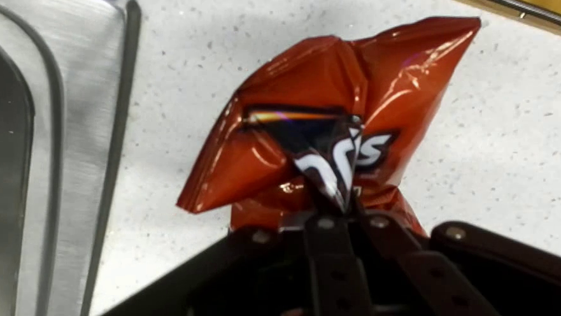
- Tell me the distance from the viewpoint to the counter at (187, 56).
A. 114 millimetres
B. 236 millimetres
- B.
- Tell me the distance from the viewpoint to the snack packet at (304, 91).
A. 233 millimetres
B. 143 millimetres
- B.
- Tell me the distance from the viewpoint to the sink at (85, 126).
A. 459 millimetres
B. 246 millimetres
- B.
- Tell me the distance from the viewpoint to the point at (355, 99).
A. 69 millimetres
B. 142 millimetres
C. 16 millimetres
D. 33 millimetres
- B.
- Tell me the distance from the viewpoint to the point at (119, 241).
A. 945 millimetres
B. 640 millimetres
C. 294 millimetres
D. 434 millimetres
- C.
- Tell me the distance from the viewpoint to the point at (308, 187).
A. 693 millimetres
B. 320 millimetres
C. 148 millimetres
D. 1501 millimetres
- C.
